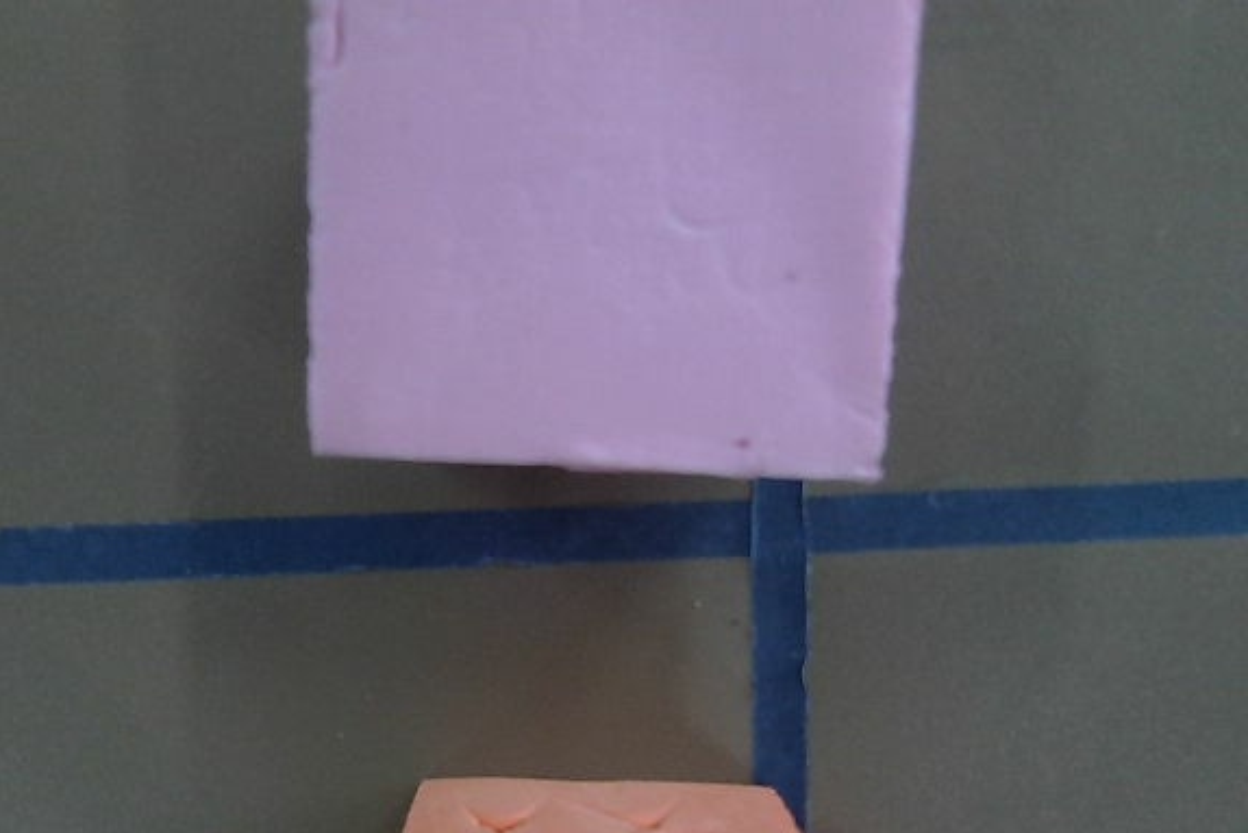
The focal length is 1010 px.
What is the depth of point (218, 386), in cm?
16.5
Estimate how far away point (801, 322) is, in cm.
10.8
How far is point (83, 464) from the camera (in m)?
0.166
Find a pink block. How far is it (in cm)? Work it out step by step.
Pixel: (607, 222)
Edges: (311, 231), (900, 239)
Size in the image = sqrt((900 - 311)**2 + (239 - 231)**2) = 589 px
True size ~ 6.2 cm
Distance = focal length * true size / size in the image = 1010 * 6.2 / 589 = 10.6 cm
